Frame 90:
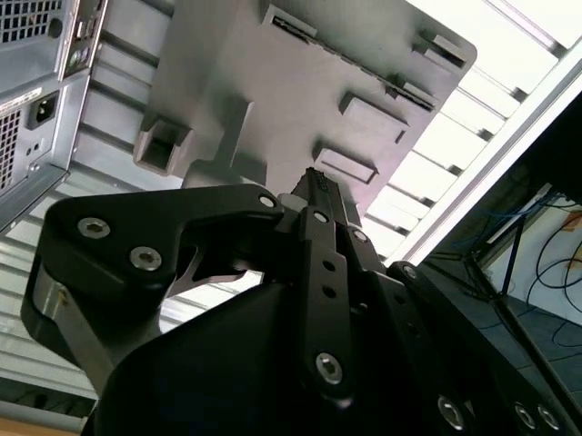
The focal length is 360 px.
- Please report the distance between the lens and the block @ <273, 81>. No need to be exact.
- The depth is 28 centimetres.
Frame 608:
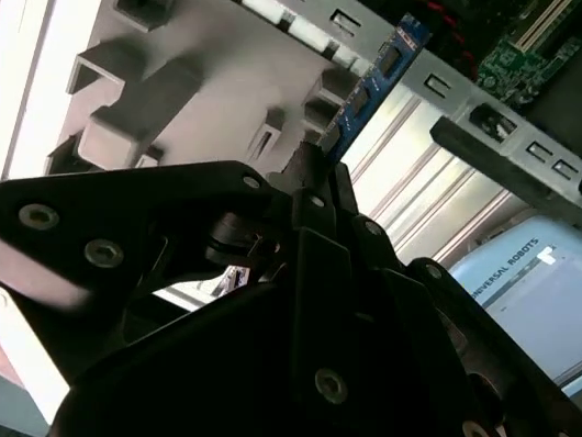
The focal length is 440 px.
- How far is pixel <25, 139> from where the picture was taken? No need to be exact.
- 39 centimetres or so.
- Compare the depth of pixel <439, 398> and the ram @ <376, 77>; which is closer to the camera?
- Pixel <439, 398> is the nearer one.
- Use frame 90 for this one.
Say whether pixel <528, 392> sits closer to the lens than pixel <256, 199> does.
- yes
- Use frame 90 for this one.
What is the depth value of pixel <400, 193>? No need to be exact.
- Estimated at 35 centimetres.
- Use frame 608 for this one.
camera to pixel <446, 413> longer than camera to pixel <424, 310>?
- no
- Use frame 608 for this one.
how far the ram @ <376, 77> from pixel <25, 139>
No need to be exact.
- roughly 37 centimetres
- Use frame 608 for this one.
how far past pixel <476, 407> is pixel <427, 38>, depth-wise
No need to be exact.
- 6 centimetres farther.
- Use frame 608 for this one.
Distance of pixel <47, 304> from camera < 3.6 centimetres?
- no
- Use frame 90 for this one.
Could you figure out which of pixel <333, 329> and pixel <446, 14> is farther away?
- Pixel <446, 14> is further away.
